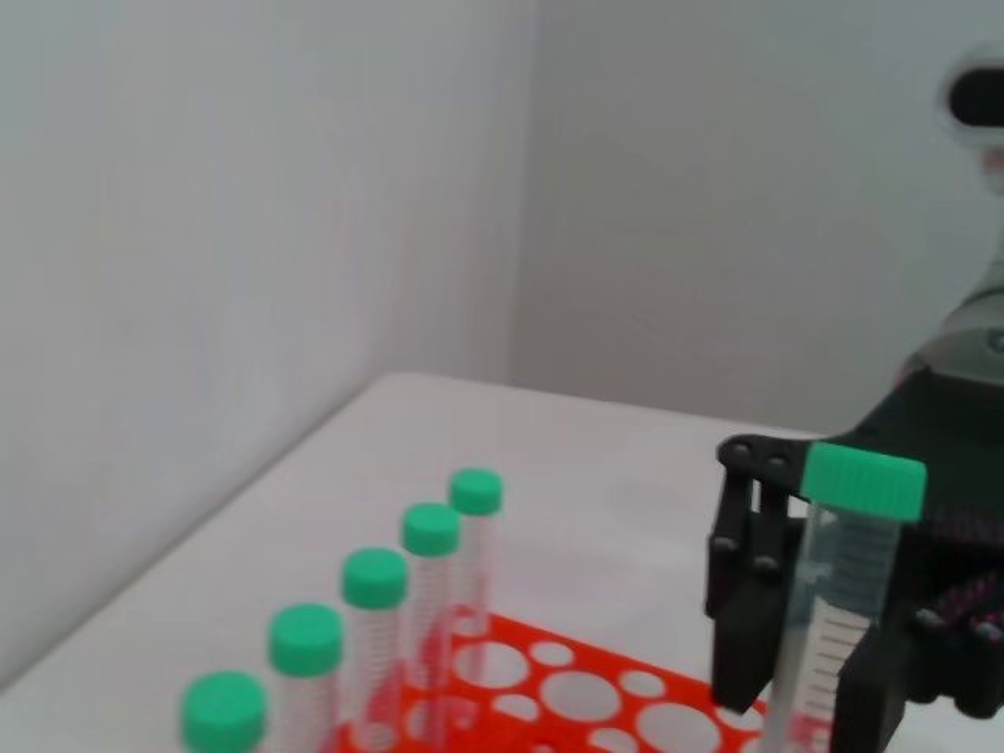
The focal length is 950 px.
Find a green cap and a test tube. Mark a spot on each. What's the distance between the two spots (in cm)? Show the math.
Green cap: pixel (225, 702), depth ≈ 23.6 cm
Test tube: pixel (305, 634), depth ≈ 26.2 cm
Offset across the image ≈ 1.7 cm
Depth offset = 26.2 - 23.6 = 2.6 cm
Total distance = sqrt(offset across the image^2 + depth offset^2) = sqrt(1.7^2 + 2.6^2) = 3.1 cm
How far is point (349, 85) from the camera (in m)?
0.648
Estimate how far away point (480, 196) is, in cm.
97.1
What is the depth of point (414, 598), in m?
0.332
